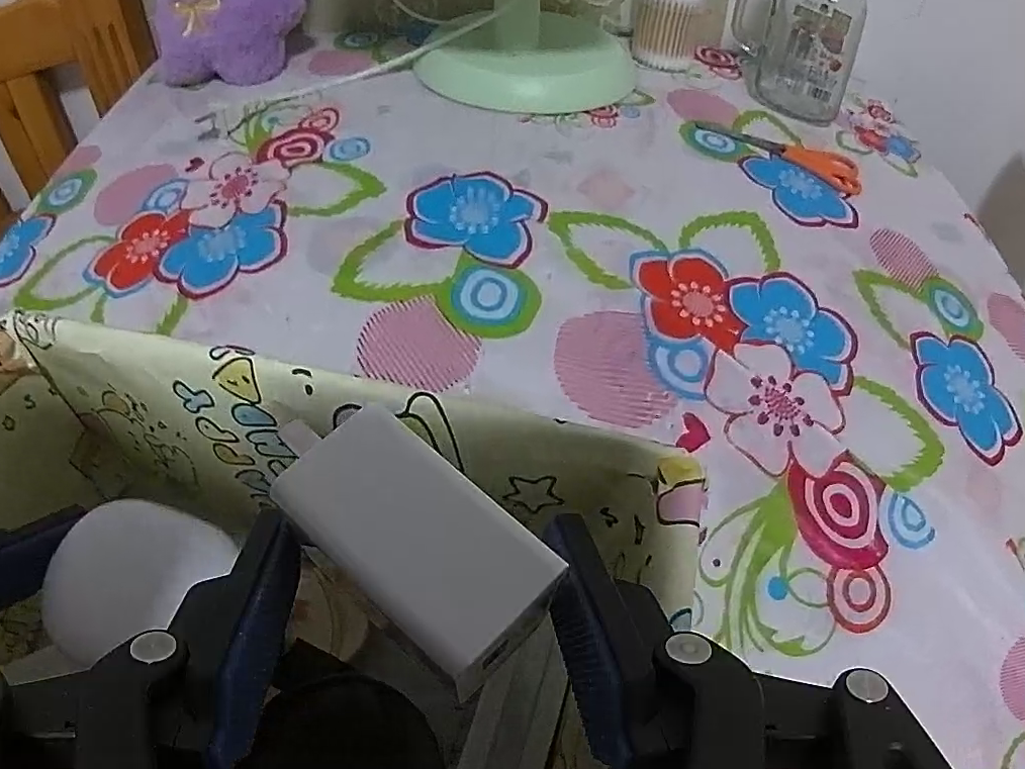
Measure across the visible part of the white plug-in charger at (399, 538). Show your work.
True size ≈ 2.5 cm
Endpoints: (353, 587), (462, 473)
Size in pixels = √((462 - 353)² + (587 - 473)²) = 158 px
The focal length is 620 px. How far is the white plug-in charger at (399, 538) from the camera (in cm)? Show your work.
Distance from the camera = focal length × true size / size in pixels = 620 × 2.5 / 158 = 9.8 cm
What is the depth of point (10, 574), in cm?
11.9
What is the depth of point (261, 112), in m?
0.422
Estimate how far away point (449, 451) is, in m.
0.134
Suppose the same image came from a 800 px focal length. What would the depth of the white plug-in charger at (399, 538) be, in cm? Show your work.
Distance from the camera = focal length × true size / size in pixels = 800 × 2.5 / 158 = 12.7 cm
